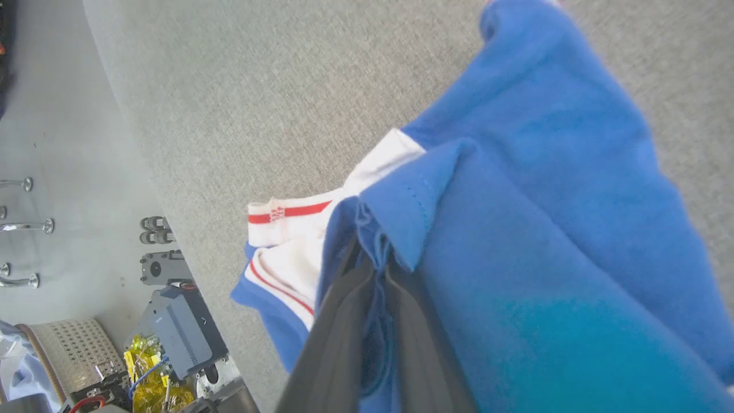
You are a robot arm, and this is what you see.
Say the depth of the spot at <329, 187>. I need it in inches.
5.2 inches
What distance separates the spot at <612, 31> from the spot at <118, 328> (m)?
1.392 metres
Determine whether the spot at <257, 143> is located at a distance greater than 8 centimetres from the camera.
Yes
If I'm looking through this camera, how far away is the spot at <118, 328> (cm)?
96.3 centimetres
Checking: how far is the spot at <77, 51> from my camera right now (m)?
1.000 metres
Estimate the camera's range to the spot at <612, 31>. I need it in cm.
9.7 centimetres
